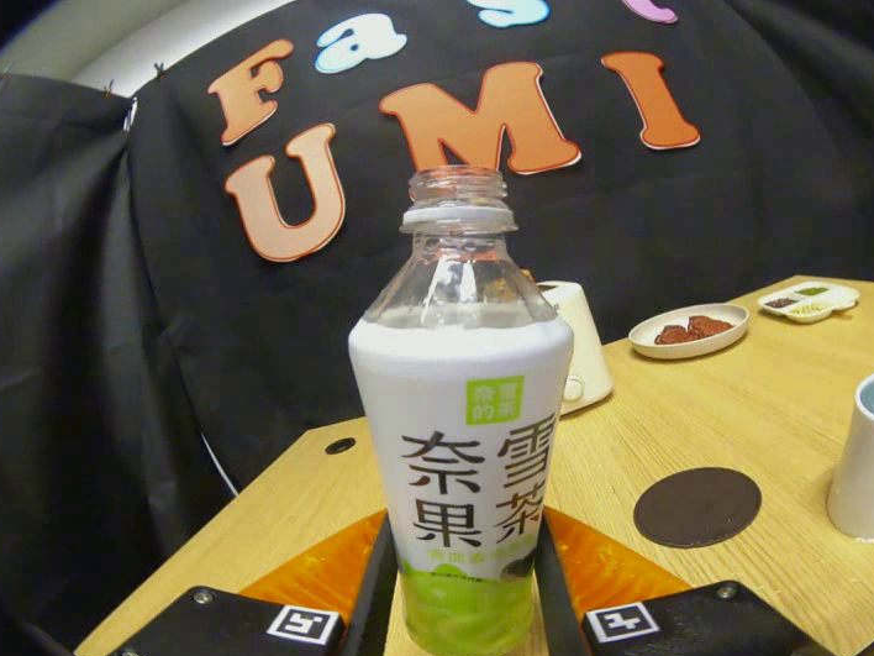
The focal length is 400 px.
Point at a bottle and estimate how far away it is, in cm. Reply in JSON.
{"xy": [464, 439], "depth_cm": 8.7}
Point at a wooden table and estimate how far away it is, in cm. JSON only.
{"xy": [777, 400], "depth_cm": 30.3}
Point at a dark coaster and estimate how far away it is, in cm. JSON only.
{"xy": [699, 505], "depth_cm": 21.7}
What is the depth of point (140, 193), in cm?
67.5
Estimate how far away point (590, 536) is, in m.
0.113
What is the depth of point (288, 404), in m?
0.774
